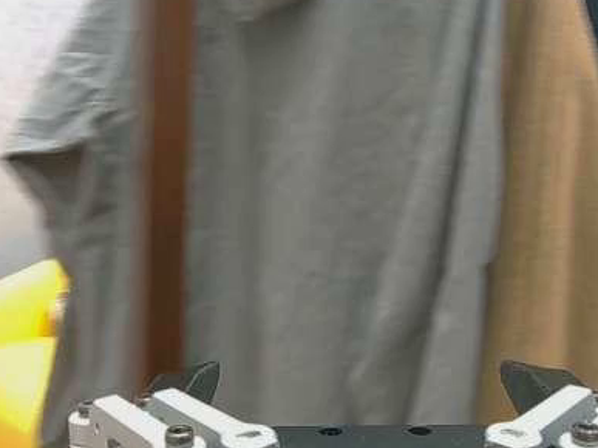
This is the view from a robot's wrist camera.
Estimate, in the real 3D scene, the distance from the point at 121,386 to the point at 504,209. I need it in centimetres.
approx. 37.5 centimeters
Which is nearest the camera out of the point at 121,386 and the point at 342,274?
the point at 342,274
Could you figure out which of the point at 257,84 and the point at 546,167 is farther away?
the point at 257,84
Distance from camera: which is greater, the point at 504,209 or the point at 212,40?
the point at 212,40
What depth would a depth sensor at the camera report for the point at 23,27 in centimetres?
approx. 183.9 centimeters
